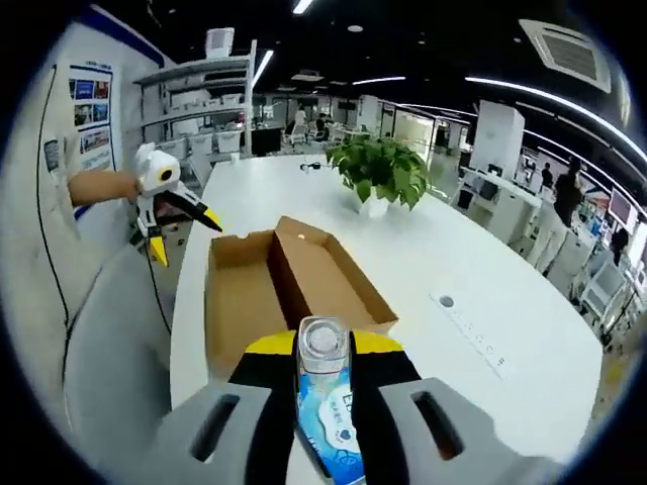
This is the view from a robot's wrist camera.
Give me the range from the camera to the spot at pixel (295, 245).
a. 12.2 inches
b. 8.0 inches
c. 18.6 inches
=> c. 18.6 inches
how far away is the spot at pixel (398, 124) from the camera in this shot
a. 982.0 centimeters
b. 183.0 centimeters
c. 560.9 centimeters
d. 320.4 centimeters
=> c. 560.9 centimeters
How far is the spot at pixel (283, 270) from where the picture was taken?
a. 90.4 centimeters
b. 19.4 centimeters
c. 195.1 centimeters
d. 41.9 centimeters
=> d. 41.9 centimeters
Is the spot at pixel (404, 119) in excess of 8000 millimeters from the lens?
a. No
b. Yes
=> a. No
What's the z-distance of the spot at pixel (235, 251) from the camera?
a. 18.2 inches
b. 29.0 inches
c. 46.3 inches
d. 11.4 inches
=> a. 18.2 inches
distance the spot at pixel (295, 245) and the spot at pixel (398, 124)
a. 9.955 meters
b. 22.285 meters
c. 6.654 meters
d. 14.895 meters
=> c. 6.654 meters
